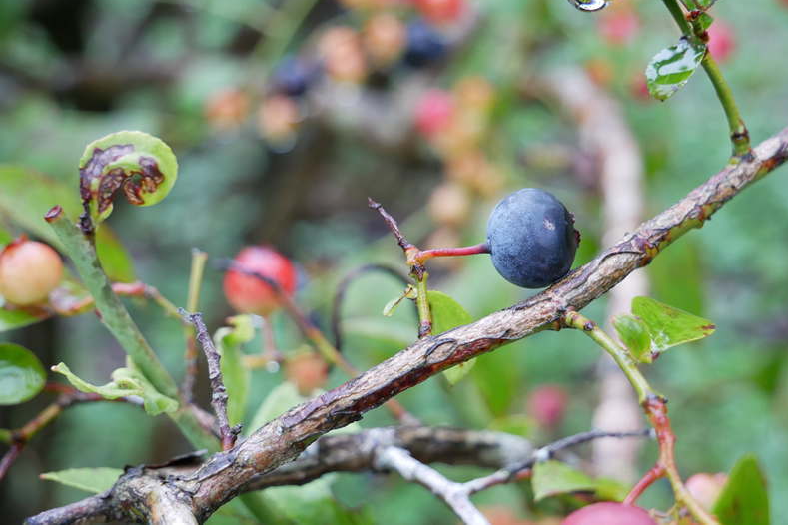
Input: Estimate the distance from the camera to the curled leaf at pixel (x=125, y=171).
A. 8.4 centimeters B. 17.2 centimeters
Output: A
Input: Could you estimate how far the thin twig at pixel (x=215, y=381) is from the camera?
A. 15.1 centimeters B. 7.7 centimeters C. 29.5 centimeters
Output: B
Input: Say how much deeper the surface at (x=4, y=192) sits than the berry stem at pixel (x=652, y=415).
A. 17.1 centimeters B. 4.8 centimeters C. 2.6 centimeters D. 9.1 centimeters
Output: C
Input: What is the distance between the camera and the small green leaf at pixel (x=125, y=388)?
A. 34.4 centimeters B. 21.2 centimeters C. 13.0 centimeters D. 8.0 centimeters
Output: D
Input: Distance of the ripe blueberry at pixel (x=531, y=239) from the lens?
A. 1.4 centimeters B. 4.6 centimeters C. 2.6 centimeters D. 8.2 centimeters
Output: D
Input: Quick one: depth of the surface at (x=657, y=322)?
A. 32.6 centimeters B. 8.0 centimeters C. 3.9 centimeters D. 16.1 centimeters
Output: B
